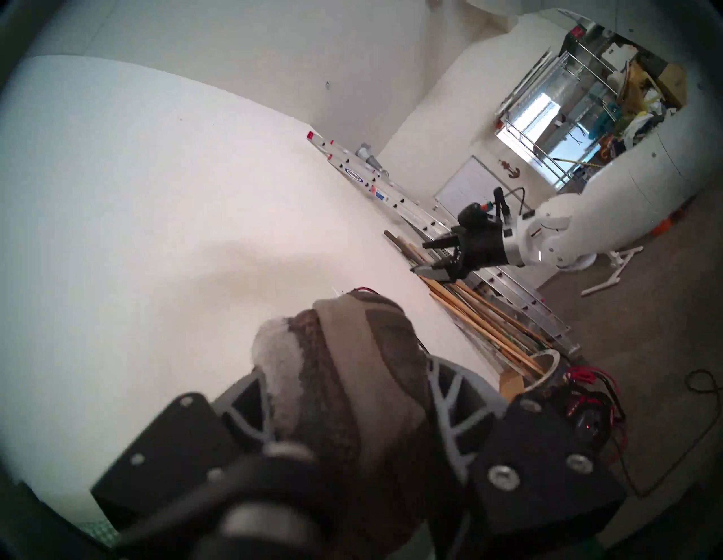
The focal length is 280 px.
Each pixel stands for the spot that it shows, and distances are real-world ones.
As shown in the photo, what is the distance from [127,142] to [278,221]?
0.676 m

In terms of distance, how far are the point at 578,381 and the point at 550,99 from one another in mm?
3510

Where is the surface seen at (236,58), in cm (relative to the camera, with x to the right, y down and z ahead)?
(-92.6, -166.7, 179.6)

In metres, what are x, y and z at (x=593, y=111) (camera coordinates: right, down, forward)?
(2.692, -1.916, 2.535)

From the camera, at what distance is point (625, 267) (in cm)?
196.0

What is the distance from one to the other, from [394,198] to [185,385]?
1941 mm

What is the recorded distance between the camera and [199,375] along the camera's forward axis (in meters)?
0.563

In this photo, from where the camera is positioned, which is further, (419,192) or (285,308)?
(419,192)

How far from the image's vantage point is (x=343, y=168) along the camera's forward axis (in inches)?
90.80

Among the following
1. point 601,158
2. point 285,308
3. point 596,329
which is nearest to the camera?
point 285,308

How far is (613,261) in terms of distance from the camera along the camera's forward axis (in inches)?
79.48

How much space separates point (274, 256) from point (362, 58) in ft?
8.862

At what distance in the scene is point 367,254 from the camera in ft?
5.092

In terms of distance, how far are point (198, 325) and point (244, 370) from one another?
0.158m

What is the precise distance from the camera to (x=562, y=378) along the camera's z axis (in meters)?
1.198

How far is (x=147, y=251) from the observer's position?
675mm

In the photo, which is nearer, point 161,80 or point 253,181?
point 253,181

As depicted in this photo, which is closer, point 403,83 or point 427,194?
point 403,83

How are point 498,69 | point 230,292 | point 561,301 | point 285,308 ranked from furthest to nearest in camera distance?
point 498,69, point 561,301, point 285,308, point 230,292

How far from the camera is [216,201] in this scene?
100.8 cm

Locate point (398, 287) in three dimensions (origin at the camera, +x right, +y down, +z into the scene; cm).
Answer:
(21.8, 4.8, 151.4)

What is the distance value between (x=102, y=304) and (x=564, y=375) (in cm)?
175.0

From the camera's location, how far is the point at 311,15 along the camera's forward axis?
1865 millimetres
